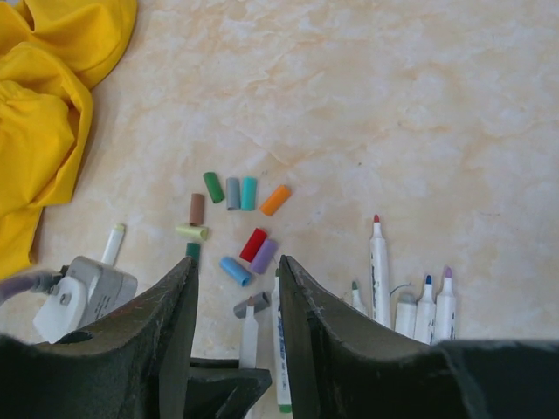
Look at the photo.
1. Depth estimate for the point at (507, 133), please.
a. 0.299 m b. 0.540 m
a
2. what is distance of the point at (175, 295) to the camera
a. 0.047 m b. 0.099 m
b
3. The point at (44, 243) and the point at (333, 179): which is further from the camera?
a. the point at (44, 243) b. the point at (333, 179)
a
